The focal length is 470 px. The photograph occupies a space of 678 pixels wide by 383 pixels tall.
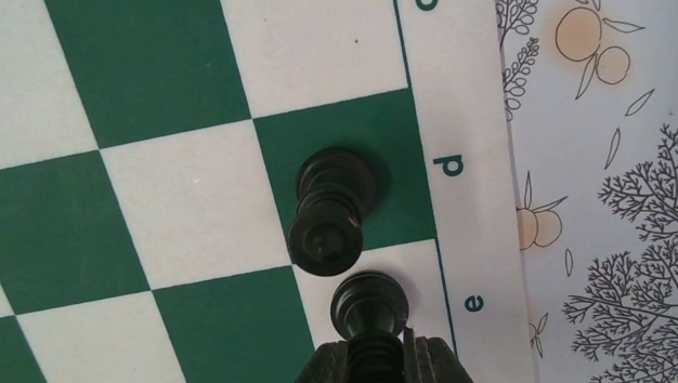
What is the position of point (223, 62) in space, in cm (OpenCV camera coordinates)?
(-2.5, -2.9, 10.6)

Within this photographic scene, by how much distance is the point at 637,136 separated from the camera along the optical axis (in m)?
0.11

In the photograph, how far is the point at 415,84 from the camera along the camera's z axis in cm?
10.5

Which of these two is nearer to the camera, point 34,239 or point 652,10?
point 652,10

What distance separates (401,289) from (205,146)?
0.06m

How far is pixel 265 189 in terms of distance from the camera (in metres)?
0.11

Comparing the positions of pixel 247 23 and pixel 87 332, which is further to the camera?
pixel 87 332

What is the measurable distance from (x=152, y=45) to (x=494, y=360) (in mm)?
115

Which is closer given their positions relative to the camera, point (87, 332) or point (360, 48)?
point (360, 48)

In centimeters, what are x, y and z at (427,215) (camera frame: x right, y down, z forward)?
(2.2, 0.6, 11.3)

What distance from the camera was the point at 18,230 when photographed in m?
0.12

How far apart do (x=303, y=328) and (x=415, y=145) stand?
2.20 inches

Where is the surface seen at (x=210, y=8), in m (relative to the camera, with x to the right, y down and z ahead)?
(-0.027, -0.040, 0.103)

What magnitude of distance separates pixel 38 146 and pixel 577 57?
126mm

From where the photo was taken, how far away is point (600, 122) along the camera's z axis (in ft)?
0.34

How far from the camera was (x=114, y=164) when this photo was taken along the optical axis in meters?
0.11

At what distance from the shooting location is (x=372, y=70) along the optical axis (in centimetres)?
10.4

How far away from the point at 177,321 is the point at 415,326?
0.06 metres

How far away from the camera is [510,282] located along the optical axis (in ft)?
0.38

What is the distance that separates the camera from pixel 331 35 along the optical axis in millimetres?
103

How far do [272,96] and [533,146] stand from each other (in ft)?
0.20
